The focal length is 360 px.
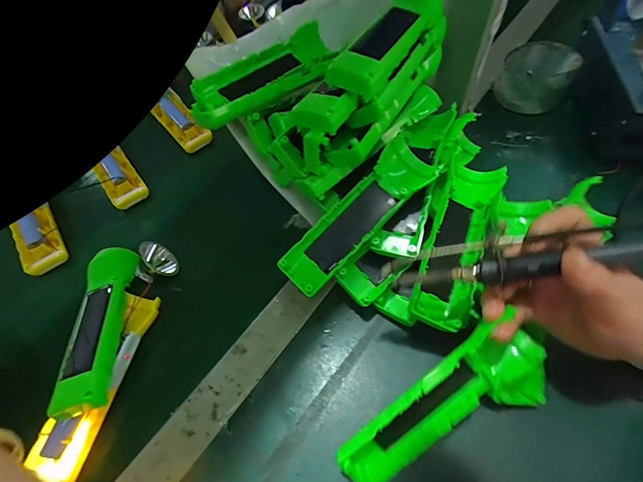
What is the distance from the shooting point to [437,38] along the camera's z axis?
35.6 cm

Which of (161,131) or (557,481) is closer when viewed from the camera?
(557,481)

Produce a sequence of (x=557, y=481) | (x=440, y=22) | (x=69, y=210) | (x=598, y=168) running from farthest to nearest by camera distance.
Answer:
(x=69, y=210) > (x=598, y=168) > (x=440, y=22) > (x=557, y=481)

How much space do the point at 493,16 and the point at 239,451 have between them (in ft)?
1.487

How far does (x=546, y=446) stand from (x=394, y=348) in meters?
0.131

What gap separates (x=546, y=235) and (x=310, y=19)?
1.011ft

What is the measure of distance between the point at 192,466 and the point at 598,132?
0.530 metres

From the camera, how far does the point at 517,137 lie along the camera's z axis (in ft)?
1.425

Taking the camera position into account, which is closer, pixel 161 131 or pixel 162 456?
pixel 162 456

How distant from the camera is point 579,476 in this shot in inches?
10.26

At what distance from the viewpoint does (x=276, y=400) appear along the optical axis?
30.4 cm

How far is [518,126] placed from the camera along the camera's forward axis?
47.5cm

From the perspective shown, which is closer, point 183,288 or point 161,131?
point 183,288

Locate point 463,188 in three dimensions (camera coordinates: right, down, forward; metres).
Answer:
(0.136, -0.050, 0.338)

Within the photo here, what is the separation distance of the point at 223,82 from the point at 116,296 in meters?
0.229

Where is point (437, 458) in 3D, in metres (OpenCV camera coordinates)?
(0.091, 0.170, 0.278)

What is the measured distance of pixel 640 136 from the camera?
36.5cm

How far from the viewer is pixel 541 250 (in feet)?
0.737

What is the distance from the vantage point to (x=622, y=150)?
37.4 cm

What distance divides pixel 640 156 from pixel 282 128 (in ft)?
1.264

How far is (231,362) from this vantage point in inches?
12.66

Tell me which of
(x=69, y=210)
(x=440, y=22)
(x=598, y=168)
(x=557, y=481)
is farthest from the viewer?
(x=69, y=210)

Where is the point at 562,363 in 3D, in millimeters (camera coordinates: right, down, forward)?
(206, 105, 304)
